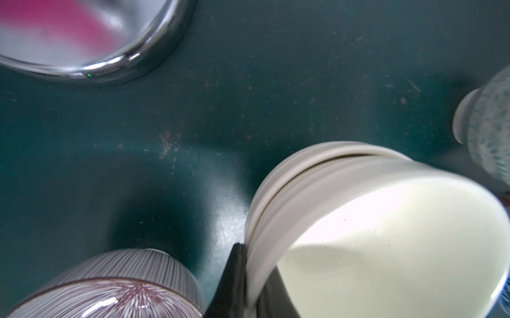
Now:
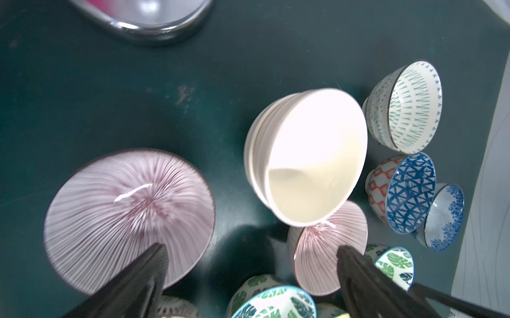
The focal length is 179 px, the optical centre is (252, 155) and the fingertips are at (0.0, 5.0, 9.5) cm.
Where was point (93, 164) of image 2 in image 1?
[33, 299]
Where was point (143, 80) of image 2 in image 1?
[110, 134]
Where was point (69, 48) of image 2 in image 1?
[7, 113]
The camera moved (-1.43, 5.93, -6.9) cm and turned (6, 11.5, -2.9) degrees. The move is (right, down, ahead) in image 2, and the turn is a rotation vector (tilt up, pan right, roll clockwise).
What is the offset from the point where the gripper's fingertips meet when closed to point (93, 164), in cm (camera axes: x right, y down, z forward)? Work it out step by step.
In image 1: (33, 299)
Lens distortion: small
With the camera's turn undone = (33, 299) rotated by (-6, -11.5, 2.9) degrees = (-144, 383)
Disparity in x = -144 − 93 = -237 px
Pixels from centre = -144 − 252 = -396 px
Depth = (focal length × move right − pixels from centre × move ahead) / disparity = (179 × (-1.43) − (-396) × (-6.9)) / (-237) = (-255.97 − 2732.4) / (-237) = -2988.37 / (-237) = 12.6 cm
Right of the camera = (x − centre x) × depth / focal length = (93 − 252) × 12.6 / 179 = -11.2 cm
Down from the camera = (y − centre y) × depth / focal length = (164 − 155) × 12.6 / 179 = 0.6 cm
Offset = (right, down, depth) − fingertips = (-11.2, 0.6, 12.6) − (0.0, 5.0, 9.5) = (-11.2, -4.4, 3.1) cm
Between the fingers? no
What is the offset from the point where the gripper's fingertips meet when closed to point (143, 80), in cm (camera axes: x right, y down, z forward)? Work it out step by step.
In image 1: (110, 134)
Lens distortion: small
With the camera's turn undone = (110, 134) rotated by (-6, -11.5, 2.9) degrees = (42, 141)
Disparity in x = 42 − 143 = -101 px
Pixels from centre = 42 − 252 = -210 px
Depth = (focal length × move right − pixels from centre × move ahead) / disparity = (179 × (-1.43) − (-210) × (-6.9)) / (-101) = (-255.97 − 1449) / (-101) = -1704.97 / (-101) = 16.9 cm
Right of the camera ≈ -10.3 cm
Down from the camera ≈ -6.7 cm
Offset = (right, down, depth) − fingertips = (-10.3, -6.7, 16.9) − (0.0, 5.0, 9.5) = (-10.3, -11.7, 7.4) cm
Between the fingers? no
